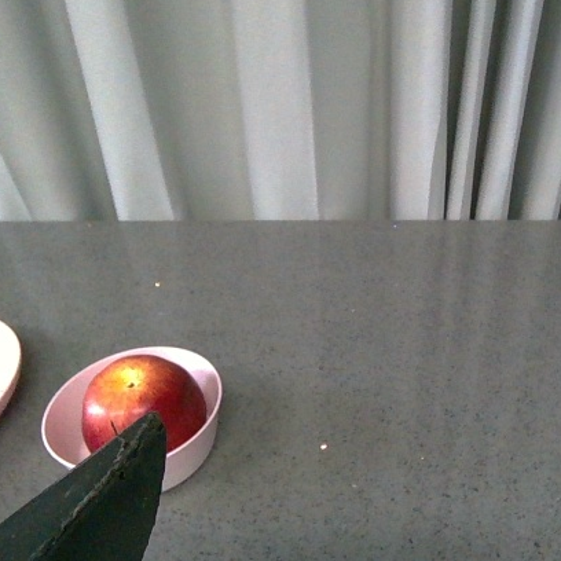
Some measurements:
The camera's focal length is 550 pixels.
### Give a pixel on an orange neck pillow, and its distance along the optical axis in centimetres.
not in frame

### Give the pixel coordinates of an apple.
(143,398)

